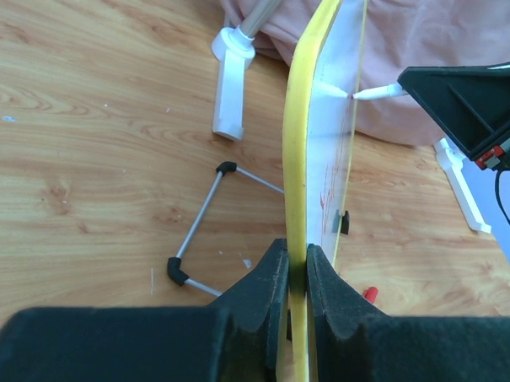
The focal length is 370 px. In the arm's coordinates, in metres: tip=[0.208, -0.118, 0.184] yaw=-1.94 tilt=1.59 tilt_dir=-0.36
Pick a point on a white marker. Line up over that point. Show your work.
White marker: at (393, 90)
Where the gripper would land: (297, 251)
Offset right in the picture ≈ 0.075 m
Offset up in the picture ≈ 0.171 m
Picture right, in the arm's axes = (cos(yaw), sin(yaw)) = (cos(-1.94), sin(-1.94)) = (-0.361, -0.933)
Picture up, in the arm's axes = (-sin(yaw), cos(yaw)) = (0.933, -0.361)
Move = offset right · picture right + offset up · picture up = 0.075 · (-0.361, -0.933) + 0.171 · (0.933, -0.361) = (0.132, -0.132) m
Target = tip + move = (0.208, -0.118) + (0.132, -0.132) = (0.340, -0.250) m
Distance to move = √(0.132² + (-0.132)²) = 0.187 m
Already lined up (within 0.02 m)? 0.187 ≥ 0.02, so no
